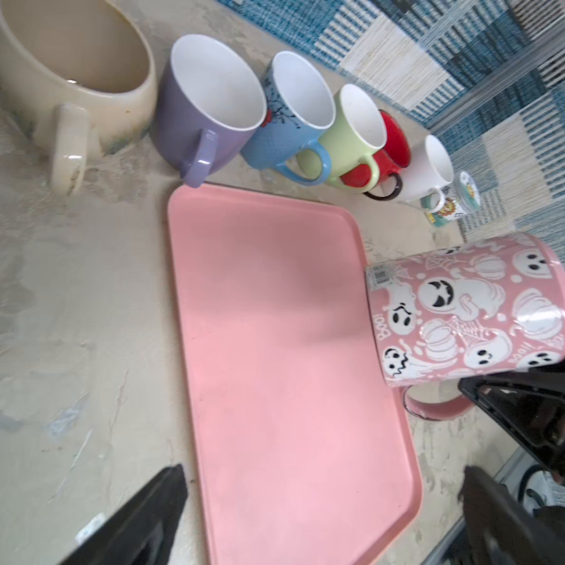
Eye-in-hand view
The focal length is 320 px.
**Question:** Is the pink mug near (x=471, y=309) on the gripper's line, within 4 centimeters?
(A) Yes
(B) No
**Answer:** (B) No

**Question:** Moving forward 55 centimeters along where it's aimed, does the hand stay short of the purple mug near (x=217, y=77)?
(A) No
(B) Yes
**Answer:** (A) No

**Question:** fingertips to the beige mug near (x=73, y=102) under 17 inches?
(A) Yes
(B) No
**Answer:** (A) Yes

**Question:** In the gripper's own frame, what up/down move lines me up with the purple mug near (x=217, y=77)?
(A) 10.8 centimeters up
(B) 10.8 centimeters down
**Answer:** (A) 10.8 centimeters up

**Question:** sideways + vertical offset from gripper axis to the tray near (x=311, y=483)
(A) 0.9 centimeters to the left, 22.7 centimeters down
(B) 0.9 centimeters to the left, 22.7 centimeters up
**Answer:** (A) 0.9 centimeters to the left, 22.7 centimeters down

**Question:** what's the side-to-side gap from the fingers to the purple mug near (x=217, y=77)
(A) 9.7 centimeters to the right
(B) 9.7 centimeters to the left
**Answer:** (B) 9.7 centimeters to the left

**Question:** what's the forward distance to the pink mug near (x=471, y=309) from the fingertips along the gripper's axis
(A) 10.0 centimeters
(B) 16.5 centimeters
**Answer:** (A) 10.0 centimeters

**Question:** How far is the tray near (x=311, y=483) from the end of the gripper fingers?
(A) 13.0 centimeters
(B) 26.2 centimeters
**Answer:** (B) 26.2 centimeters

